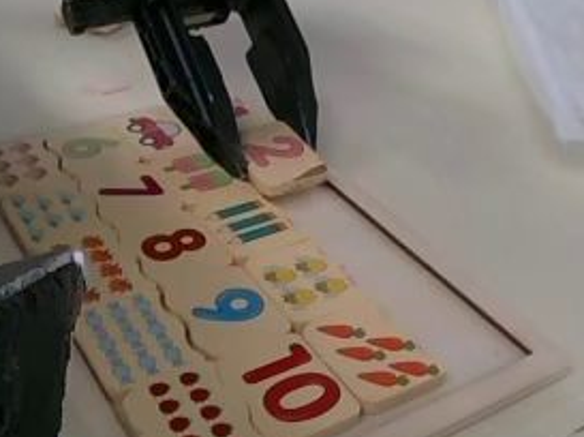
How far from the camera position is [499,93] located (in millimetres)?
392

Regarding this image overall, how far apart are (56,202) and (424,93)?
17.9 centimetres

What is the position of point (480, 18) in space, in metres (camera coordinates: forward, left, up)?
(0.464, -0.104, 0.110)

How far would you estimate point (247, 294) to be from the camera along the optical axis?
260 millimetres

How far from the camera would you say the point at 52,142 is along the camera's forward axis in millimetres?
331

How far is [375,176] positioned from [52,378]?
0.810ft

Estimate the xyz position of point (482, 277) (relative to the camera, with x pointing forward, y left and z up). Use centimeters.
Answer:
(28.0, -6.3, -2.0)

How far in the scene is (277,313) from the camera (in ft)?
0.832

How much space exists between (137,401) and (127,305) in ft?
0.128

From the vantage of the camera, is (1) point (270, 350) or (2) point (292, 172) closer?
(1) point (270, 350)

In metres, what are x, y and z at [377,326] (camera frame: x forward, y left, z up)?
(0.251, -0.025, -0.032)

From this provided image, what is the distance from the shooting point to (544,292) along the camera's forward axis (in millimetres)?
276

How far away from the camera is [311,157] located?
316mm

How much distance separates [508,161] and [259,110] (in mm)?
105

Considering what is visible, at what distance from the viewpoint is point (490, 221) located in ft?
1.010

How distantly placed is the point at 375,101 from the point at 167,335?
178 millimetres

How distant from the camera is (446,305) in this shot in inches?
10.49

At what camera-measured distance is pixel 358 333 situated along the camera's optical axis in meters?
0.248

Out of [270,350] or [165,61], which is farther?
[165,61]

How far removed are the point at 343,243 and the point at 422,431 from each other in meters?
0.085
